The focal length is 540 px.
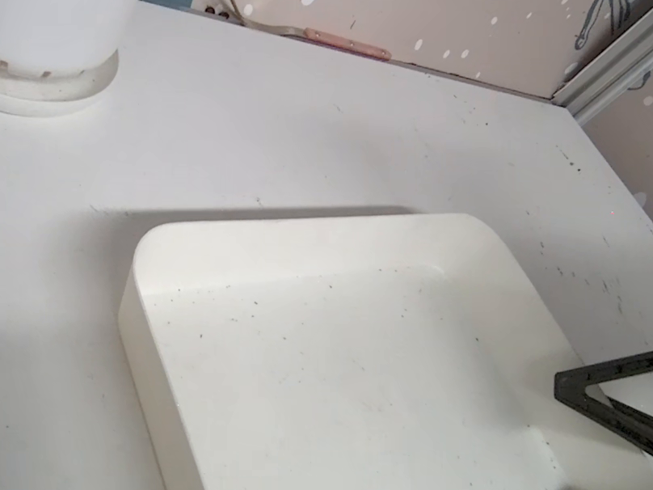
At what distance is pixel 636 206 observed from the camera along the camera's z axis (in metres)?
0.74

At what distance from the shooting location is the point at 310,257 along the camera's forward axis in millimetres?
315

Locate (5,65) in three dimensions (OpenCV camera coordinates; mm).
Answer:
(-155, -83, 239)

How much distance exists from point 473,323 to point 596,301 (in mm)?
188

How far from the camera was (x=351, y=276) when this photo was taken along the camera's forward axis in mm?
350

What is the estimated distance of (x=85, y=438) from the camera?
197 millimetres

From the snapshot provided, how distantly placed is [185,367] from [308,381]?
69 millimetres

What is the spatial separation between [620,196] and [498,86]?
0.615 feet

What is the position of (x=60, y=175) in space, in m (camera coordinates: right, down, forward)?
(-0.137, -0.034, 0.259)

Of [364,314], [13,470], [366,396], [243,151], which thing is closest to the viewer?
[13,470]

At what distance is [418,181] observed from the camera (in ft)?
1.57

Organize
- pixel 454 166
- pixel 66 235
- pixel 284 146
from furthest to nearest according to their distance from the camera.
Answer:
1. pixel 454 166
2. pixel 284 146
3. pixel 66 235

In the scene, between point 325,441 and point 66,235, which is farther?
point 325,441

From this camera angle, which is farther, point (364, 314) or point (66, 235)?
point (364, 314)

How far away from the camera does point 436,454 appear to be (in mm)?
308

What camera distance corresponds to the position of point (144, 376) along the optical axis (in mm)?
209

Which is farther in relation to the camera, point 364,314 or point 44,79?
point 364,314

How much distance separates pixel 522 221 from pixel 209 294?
0.35 metres

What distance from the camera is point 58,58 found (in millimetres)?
249

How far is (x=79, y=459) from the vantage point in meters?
0.19

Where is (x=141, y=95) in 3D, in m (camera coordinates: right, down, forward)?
(-0.118, -0.089, 0.332)

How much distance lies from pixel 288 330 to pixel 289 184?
112 millimetres

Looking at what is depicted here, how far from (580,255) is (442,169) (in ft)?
0.51
